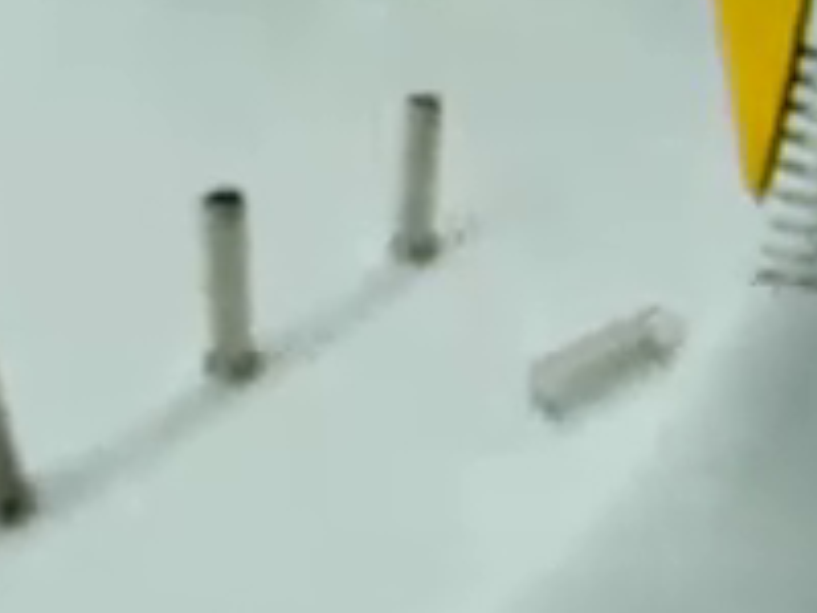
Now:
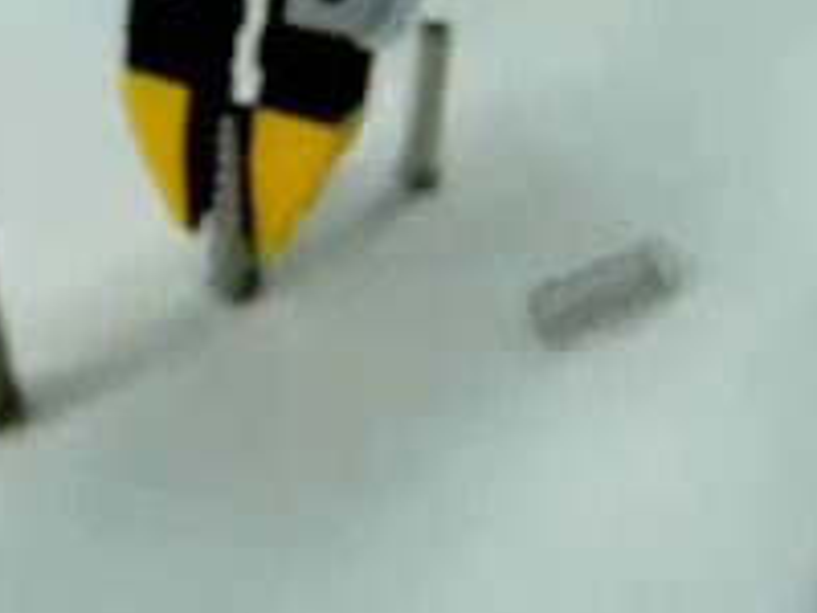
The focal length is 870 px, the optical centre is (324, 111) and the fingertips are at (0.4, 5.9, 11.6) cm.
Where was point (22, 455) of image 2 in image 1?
[26, 548]
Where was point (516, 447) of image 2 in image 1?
[512, 521]
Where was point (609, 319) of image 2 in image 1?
[605, 388]
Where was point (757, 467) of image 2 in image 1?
[754, 527]
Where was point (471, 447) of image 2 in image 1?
[467, 522]
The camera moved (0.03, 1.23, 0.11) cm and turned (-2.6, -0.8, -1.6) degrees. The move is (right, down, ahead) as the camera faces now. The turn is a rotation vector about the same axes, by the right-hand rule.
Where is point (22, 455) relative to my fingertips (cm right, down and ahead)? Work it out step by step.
Match in image 1: (26, 548)
Lens distortion: too large to triangulate
Depth by eye ≈ 18.3 cm
Right of the camera ≈ -7.1 cm
Down from the camera ≈ 8.0 cm
From the fingertips = (right, down, depth) - fingertips = (-7.1, 8.0, 18.3) - (0.4, 5.9, 11.6) = (-7.5, 2.1, 6.7) cm
Between the fingers? no
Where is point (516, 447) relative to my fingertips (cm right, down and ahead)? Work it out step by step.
Match in image 1: (512, 521)
Lens distortion: too large to triangulate
Depth by eye ≈ 19.5 cm
Right of the camera ≈ 4.6 cm
Down from the camera ≈ 8.1 cm
From the fingertips = (right, down, depth) - fingertips = (4.6, 8.1, 19.5) - (0.4, 5.9, 11.6) = (4.2, 2.2, 7.9) cm
Between the fingers? no
